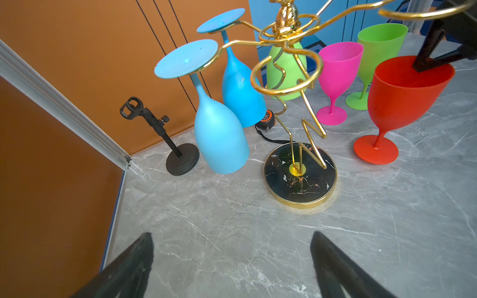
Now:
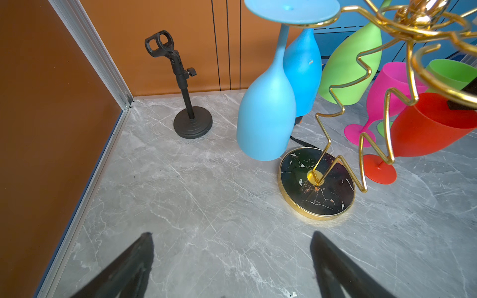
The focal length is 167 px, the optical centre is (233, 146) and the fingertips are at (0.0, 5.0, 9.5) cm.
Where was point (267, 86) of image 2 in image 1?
[203, 115]
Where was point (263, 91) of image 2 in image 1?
[202, 120]
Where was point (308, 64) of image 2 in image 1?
[241, 82]
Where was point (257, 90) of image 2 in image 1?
[198, 120]
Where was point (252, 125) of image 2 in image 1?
[207, 148]
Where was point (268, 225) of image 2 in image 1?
[266, 228]
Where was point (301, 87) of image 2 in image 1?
[246, 100]
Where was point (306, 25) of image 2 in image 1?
[197, 70]
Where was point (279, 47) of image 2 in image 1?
[197, 86]
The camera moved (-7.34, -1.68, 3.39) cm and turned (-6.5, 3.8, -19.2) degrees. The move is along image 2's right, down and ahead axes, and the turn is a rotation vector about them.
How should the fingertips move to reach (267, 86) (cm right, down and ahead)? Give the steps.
In image 1: (203, 115)
Lens distortion: small
Corrected for the turn = (203, 115) rotated by (6.5, -3.8, 19.2) degrees = (206, 84)
Disparity in x = 206 - 267 = -61 px
Pixels from centre = 206 - 233 = -27 px
Depth = (focal length * move right - pixels from centre * move ahead) / disparity = (167 * (-7.34) - (-27) * 3.39) / (-61) = (-1225.78 - (-91.53)) / (-61) = -1134.25 / (-61) = 18.6 cm
Right of the camera ~ 3.7 cm
Down from the camera ~ -6.3 cm
From the fingertips = (right, down, depth) - fingertips = (3.7, -6.3, 18.6) - (0.0, 5.0, 9.5) = (3.7, -11.3, 9.1) cm
Between the fingers? no
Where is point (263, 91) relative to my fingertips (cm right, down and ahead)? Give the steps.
In image 1: (202, 120)
Lens distortion: small
Corrected for the turn = (202, 120) rotated by (6.5, -3.8, 19.2) degrees = (204, 89)
Disparity in x = 204 - 263 = -59 px
Pixels from centre = 204 - 233 = -29 px
Depth = (focal length * move right - pixels from centre * move ahead) / disparity = (167 * (-7.34) - (-29) * 3.39) / (-59) = (-1225.78 - (-98.31)) / (-59) = -1127.47 / (-59) = 19.1 cm
Right of the camera ~ 3.5 cm
Down from the camera ~ -5.9 cm
From the fingertips = (right, down, depth) - fingertips = (3.5, -5.9, 19.1) - (0.0, 5.0, 9.5) = (3.5, -10.9, 9.6) cm
Between the fingers? no
